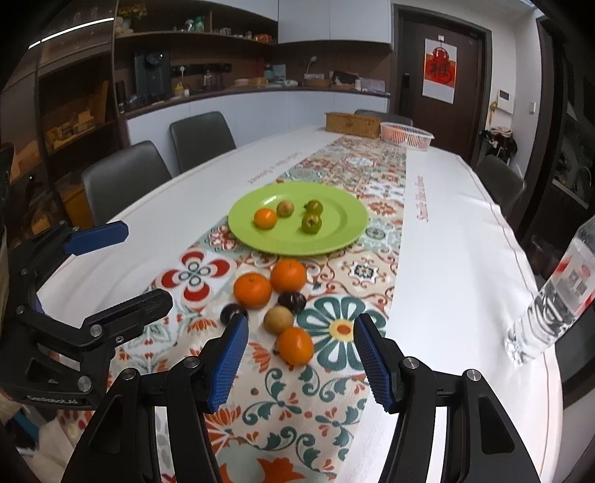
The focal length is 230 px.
### Which object has the greater depth, the spot at (320, 280) or the spot at (312, 354)?
The spot at (320, 280)

### Kindly provide the distance between the spot at (244, 202) and the spot at (312, 354).
About 286 millimeters

### Say the depth of the spot at (220, 121).
About 1075 millimeters

